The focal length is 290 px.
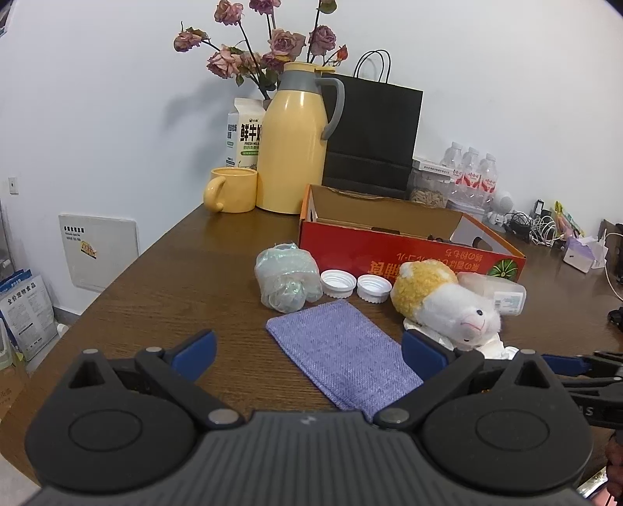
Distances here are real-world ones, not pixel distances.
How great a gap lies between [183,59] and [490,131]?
952mm

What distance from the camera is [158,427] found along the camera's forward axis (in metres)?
0.050

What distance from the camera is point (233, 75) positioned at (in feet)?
1.712

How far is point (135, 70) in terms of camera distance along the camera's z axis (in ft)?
2.124

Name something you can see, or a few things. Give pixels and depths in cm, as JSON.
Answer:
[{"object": "open red cardboard box", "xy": [405, 253], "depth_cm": 33.5}, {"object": "purple cloth pouch", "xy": [343, 350], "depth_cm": 24.0}, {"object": "plush toy", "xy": [444, 304], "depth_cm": 24.2}, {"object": "yellow thermos", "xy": [296, 140], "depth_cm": 51.8}, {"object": "crumpled plastic wrap", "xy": [286, 280], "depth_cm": 26.6}, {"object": "black paper bag", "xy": [374, 136], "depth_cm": 64.6}]

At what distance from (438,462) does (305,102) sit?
1.870 ft

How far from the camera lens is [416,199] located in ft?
2.270

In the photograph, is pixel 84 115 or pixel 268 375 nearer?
pixel 268 375

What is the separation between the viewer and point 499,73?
62.1cm

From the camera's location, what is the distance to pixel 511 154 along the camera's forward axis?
2.407ft

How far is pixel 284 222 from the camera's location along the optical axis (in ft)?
1.749

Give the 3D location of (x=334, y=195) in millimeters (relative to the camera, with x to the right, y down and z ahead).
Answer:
(47, -120, 534)

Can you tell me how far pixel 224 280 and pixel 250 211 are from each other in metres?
0.275

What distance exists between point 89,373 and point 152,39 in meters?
0.990

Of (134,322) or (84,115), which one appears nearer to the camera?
(134,322)

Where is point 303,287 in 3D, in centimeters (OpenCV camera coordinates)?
(-0.6, 2.5, 27.4)

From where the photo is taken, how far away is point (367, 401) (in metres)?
0.184

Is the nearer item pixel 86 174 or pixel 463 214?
pixel 463 214
